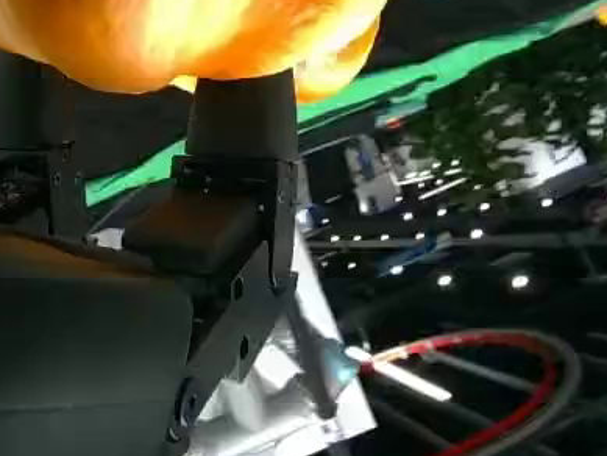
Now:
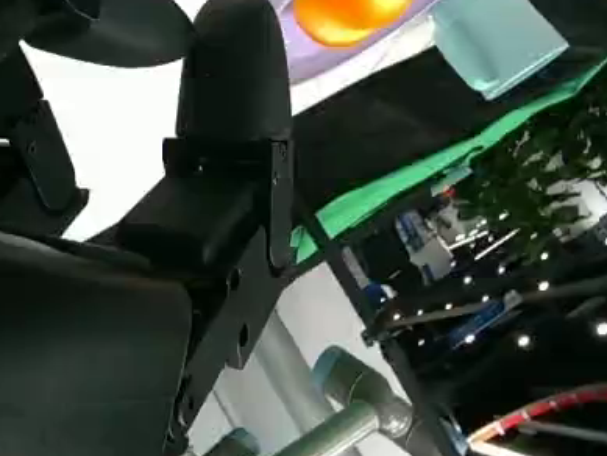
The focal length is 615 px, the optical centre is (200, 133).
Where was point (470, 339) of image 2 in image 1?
[396, 270]
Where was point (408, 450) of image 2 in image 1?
[300, 366]
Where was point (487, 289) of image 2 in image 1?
[424, 228]
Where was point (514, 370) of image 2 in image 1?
[429, 305]
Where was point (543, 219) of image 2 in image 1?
[490, 171]
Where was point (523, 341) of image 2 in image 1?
[444, 280]
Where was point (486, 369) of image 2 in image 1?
[403, 299]
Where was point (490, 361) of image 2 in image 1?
[409, 293]
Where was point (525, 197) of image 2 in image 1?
[477, 146]
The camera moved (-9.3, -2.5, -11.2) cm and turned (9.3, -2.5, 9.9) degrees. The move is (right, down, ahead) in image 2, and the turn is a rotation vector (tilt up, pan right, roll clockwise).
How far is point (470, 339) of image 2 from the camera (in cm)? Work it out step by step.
In image 1: (396, 270)
Lens distortion: small
With the camera's turn undone = (396, 270) rotated by (-9.3, 2.5, -9.9) degrees = (467, 341)
Shift in x = 467 - 470 = -3 px, too small to triangulate
Depth by eye ~ 469.4 cm
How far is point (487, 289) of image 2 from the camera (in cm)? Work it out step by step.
In image 1: (424, 228)
Lens distortion: small
With the camera's turn undone = (424, 228) rotated by (-9.3, 2.5, -9.9) degrees = (486, 291)
Shift in y = 291 - 289 = 2 px, too small to triangulate
Depth by eye ~ 461.5 cm
